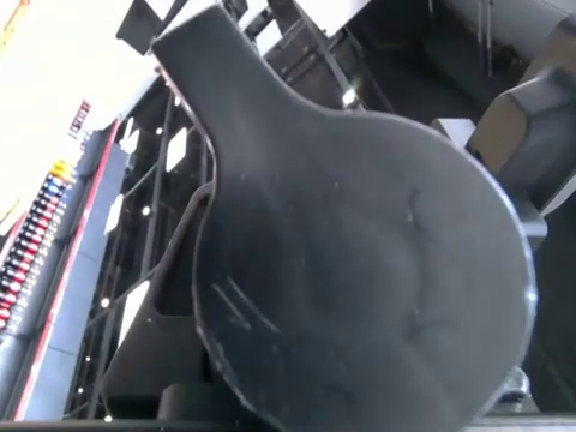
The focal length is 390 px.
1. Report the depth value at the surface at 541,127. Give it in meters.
0.196 m
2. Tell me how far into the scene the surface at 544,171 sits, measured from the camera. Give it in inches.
8.2 in
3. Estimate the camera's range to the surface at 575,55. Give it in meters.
0.200 m
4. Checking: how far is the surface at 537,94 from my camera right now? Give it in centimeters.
20.1 cm
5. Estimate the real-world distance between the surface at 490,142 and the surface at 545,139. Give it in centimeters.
2.5 cm
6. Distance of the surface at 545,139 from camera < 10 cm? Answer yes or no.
no
